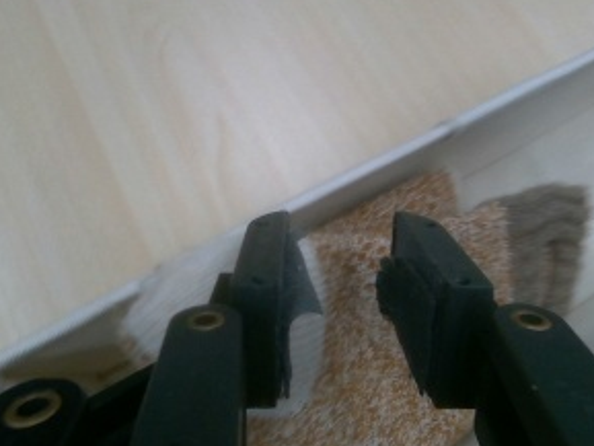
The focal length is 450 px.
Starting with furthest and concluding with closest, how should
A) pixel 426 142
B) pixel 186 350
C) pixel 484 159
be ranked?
pixel 484 159 > pixel 426 142 > pixel 186 350

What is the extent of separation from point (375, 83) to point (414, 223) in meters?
0.214

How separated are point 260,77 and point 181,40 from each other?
5.8cm

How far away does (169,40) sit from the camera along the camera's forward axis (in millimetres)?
290

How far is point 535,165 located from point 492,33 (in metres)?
0.103

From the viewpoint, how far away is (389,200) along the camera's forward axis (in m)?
0.181

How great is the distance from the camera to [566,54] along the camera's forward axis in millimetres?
306

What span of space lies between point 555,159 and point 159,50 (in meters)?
0.260

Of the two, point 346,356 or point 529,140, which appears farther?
point 529,140

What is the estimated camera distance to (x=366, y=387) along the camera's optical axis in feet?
0.532

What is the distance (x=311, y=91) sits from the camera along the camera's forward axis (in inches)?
11.20

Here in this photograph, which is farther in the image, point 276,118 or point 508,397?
point 276,118

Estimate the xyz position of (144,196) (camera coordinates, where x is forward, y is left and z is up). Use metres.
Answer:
(0.257, 0.087, 0.015)

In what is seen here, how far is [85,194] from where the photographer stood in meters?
0.255

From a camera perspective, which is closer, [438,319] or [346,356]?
[438,319]

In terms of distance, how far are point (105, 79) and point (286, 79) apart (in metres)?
0.113

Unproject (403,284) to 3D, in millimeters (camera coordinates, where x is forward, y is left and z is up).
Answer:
(91, -22, -13)

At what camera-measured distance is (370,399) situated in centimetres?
16.2

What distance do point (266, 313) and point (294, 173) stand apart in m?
0.197

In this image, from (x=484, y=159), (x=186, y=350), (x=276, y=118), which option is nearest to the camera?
(x=186, y=350)

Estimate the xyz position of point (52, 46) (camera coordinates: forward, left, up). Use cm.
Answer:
(28.3, 15.6, 11.3)

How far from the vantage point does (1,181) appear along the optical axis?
25.4 cm

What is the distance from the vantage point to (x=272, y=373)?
0.248 ft
